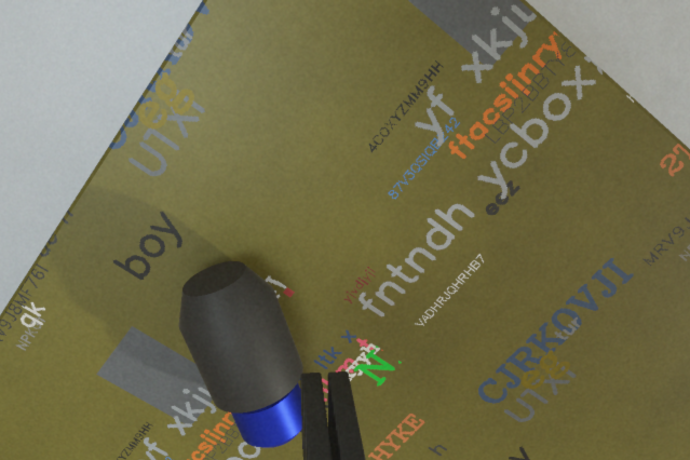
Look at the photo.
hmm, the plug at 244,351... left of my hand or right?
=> The answer is left.
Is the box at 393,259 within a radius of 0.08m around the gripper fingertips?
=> yes
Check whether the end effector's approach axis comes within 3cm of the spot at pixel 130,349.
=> no
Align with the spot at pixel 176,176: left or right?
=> It's left for the spot at pixel 176,176.
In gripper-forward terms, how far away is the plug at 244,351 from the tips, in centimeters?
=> Roughly 2.4cm.
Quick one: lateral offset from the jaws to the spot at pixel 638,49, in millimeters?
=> Around 97mm right.
